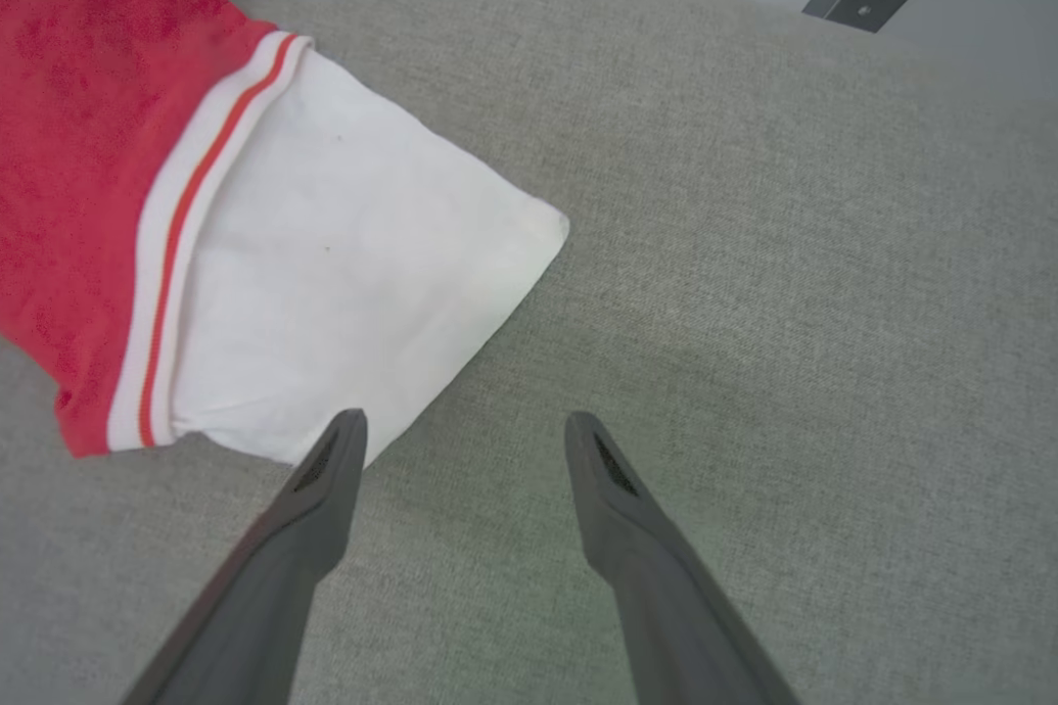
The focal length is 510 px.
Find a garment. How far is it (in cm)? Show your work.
Pixel: (54, 144)
Edges: (19, 345), (249, 19)
Apparent span = √((249 - 19)² + (345 - 19)²) = 399 px
Physical span ≈ 13.8 cm
Distance = focal length × physical span / apparent span = 510 × 13.8 / 399 = 17.6 cm
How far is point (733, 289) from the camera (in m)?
0.172
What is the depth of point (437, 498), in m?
0.154
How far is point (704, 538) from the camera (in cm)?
15.5
